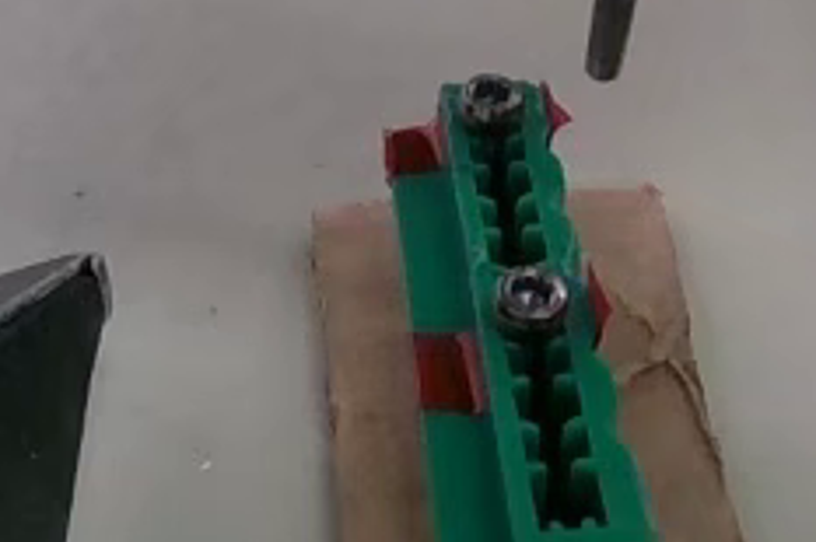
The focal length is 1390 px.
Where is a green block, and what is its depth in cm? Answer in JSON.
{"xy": [544, 519], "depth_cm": 8.9}
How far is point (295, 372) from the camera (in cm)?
11.2
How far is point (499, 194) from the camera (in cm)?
10.9
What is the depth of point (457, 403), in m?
0.10
